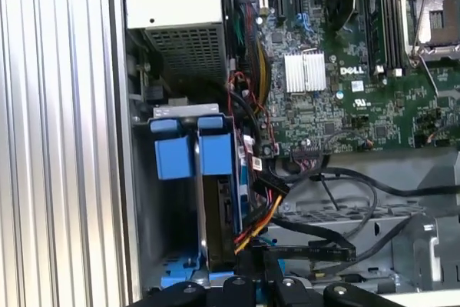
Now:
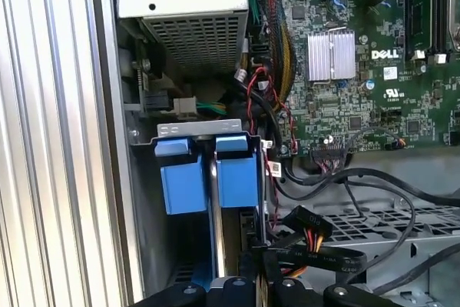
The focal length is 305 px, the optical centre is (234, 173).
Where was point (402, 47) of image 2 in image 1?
[366, 64]
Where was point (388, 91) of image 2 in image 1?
[356, 101]
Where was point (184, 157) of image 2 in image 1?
[174, 134]
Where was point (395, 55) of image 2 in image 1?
[360, 71]
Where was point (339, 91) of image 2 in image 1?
[314, 101]
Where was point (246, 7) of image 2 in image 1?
[220, 20]
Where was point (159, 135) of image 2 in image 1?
[154, 116]
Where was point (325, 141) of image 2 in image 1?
[303, 143]
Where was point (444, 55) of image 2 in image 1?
[400, 70]
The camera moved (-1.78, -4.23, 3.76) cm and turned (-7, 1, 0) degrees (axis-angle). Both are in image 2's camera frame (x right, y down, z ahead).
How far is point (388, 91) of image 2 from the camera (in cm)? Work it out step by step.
Match in image 1: (356, 101)
Lens distortion: small
With the camera's turn undone = (356, 101) rotated by (7, -1, 0) degrees = (354, 61)
Disparity in x = 354 - 388 = -34 px
Pixels from centre = 354 - 234 = 120 px
Depth = (focal length * move right - pixels from centre * move ahead) / disparity = (305 * (-1.78) - 120 * 3.76) / (-34) = (-542.9 - 451.2) / (-34) = -994.1 / (-34) = 29.2 cm
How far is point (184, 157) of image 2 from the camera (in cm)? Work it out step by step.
Match in image 1: (174, 134)
Lens distortion: small
With the camera's turn undone = (174, 134) rotated by (7, -1, 0) degrees = (167, 95)
Disparity in y = 95 - 157 = -62 px
Pixels from centre = 95 - 173 = -78 px
Depth = (focal length * move down - pixels from centre * move ahead) / disparity = (305 * (-4.23) - (-78) * 3.76) / (-62) = (-1290.15 - (-293.28)) / (-62) = -996.87 / (-62) = 16.1 cm
